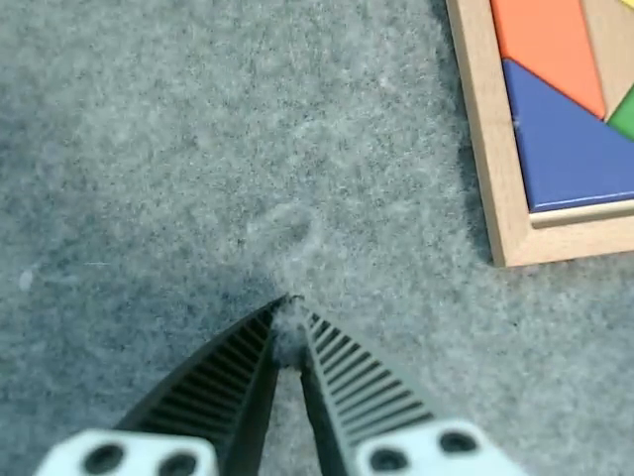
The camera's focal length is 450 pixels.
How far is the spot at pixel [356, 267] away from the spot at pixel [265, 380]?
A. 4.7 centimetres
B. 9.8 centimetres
A.
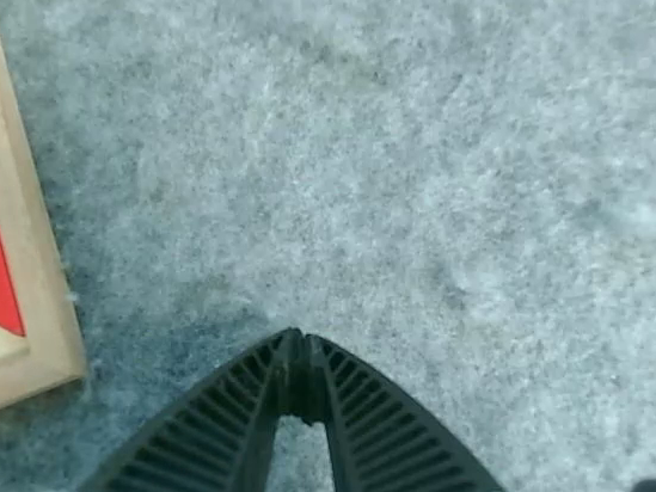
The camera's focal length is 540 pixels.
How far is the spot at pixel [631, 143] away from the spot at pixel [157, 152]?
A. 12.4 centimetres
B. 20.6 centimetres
A.
